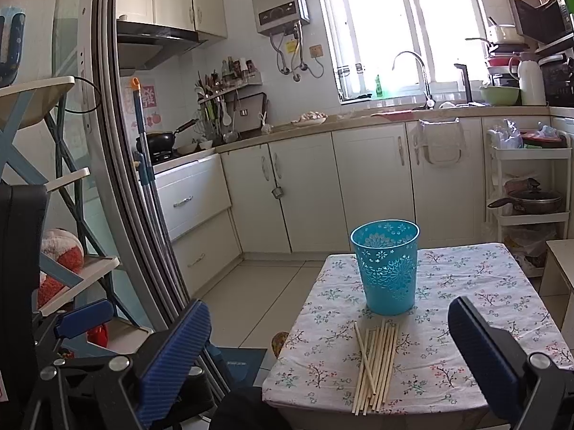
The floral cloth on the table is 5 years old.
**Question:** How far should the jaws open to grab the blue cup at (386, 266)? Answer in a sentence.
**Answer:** Width-wise, the blue cup at (386, 266) comes in at 11.1 cm.

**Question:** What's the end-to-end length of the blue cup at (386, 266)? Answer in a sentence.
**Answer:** At full length, the blue cup at (386, 266) measures close to 19.8 cm.

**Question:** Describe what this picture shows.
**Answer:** A kitchen with pale cabinets and a bright window, seen past two dark gripper fingers, with a blue perforated container and a bunch of thin wooden sticks on a table with a floral cloth.

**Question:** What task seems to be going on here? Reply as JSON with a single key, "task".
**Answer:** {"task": "putting the wooden sticks into the blue container"}

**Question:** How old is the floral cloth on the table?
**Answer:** 5 years

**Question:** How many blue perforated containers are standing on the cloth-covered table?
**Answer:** Just one

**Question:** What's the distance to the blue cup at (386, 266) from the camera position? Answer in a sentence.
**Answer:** The photo places the blue cup at (386, 266) at a depth of 50.1 cm.

